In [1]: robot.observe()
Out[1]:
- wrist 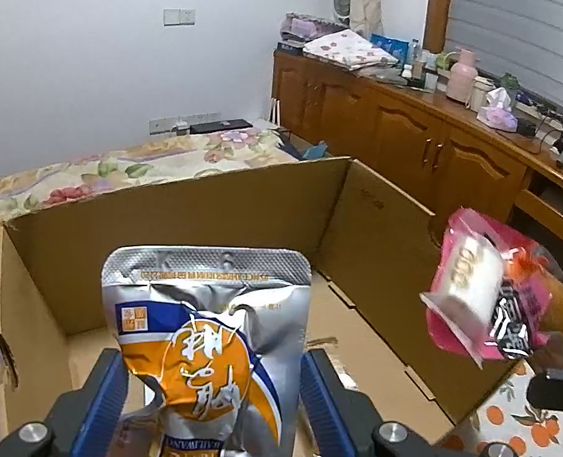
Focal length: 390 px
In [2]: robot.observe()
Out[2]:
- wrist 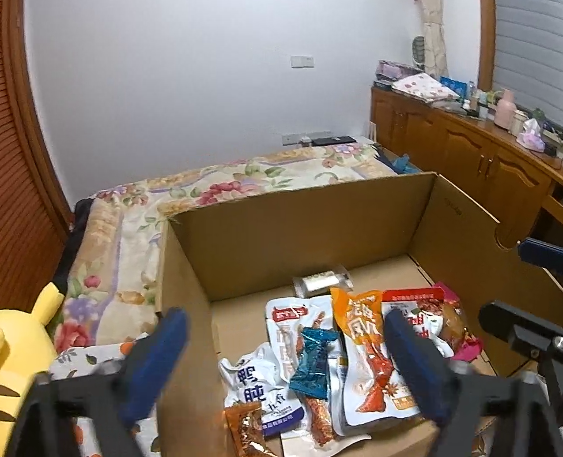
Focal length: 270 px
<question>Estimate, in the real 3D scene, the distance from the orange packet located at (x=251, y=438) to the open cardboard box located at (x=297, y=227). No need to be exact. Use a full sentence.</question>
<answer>distance from the orange packet located at (x=251, y=438) to the open cardboard box located at (x=297, y=227) is roughly 20 cm</answer>
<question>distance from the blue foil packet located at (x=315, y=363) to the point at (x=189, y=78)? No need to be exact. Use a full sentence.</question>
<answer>The point at (x=189, y=78) lies at a distance from the blue foil packet located at (x=315, y=363) of about 182 cm.</answer>
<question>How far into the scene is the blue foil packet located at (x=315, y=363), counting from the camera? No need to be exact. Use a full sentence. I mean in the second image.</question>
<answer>The blue foil packet located at (x=315, y=363) has a depth from the camera of 20 cm.</answer>
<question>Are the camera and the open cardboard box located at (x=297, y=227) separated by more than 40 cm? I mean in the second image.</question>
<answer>No.</answer>
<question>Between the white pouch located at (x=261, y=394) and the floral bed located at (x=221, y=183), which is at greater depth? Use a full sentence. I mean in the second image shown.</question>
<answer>Of the white pouch located at (x=261, y=394) and the floral bed located at (x=221, y=183), the camera is farther from the floral bed.</answer>
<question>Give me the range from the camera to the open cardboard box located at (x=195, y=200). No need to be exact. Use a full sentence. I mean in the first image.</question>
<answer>The distance between the lens and the open cardboard box located at (x=195, y=200) is 29 cm.</answer>
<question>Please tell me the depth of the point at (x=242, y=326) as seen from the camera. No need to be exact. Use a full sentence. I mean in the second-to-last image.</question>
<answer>In camera coordinates, the point at (x=242, y=326) has a depth of 11 cm.</answer>
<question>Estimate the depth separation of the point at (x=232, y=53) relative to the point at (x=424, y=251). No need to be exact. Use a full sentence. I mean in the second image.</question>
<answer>Relative to the point at (x=424, y=251), the point at (x=232, y=53) is further back by 118 cm.</answer>
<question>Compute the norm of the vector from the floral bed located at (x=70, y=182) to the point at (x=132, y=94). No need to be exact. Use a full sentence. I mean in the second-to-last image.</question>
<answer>A string stretched from the floral bed located at (x=70, y=182) to the point at (x=132, y=94) would measure 95 cm.</answer>
